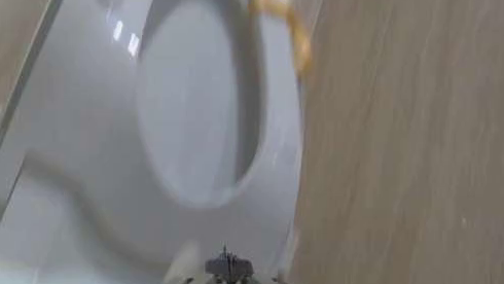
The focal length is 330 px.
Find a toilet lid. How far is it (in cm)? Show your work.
Location: (155, 97)
Edge pixels: (38, 34), (301, 129)
Apparent span = √((301 − 38)² + (129 − 34)²) = 280 px
Actual span ≈ 36.7 cm
Depth = focal length × actual span / apparent span = 330 × 36.7 / 280 = 43.3 cm
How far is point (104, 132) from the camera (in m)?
0.352
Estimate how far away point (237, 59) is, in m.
0.552
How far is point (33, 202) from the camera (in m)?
0.340
